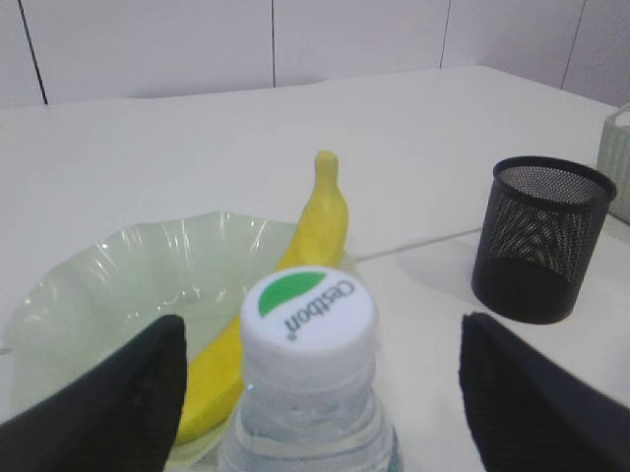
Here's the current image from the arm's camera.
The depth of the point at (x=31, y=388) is 0.253 m.
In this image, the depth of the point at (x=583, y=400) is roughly 0.080 m.
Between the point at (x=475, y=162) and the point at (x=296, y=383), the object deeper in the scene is the point at (x=475, y=162).
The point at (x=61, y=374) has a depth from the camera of 0.282 m.
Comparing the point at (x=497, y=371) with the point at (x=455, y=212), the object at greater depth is the point at (x=455, y=212).
